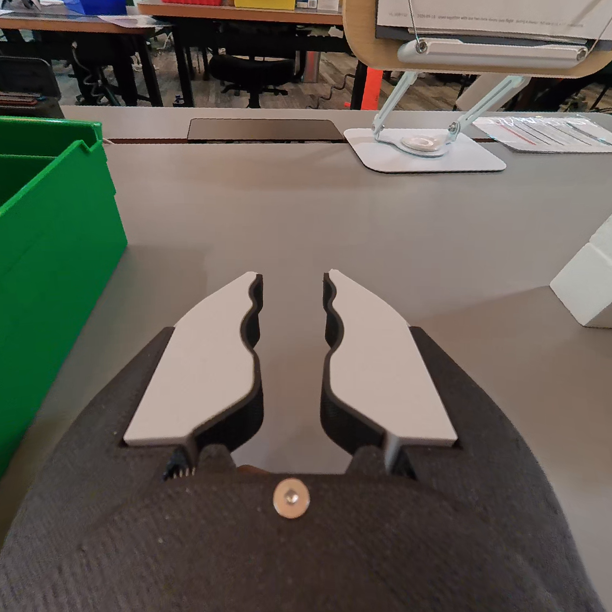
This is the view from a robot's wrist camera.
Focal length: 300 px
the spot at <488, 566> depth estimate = 0.045 m
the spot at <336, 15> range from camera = 1.292 m
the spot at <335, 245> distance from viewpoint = 0.301 m
